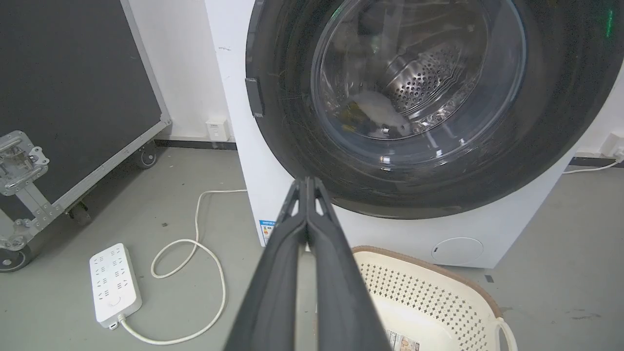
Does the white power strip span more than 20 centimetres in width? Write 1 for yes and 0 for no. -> 0
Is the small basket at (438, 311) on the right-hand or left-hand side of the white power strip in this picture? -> right
